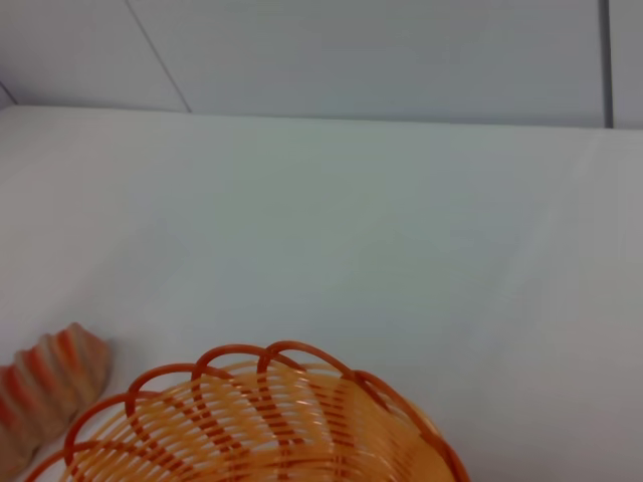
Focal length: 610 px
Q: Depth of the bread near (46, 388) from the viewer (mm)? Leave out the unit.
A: 377
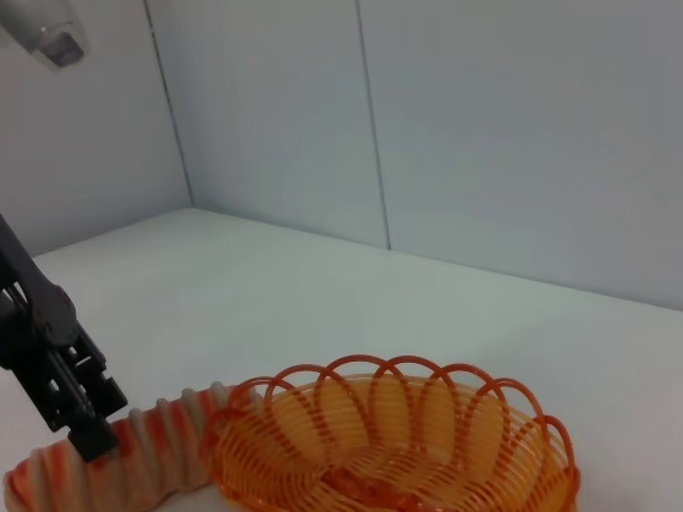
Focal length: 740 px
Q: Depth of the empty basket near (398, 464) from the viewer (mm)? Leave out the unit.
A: 384
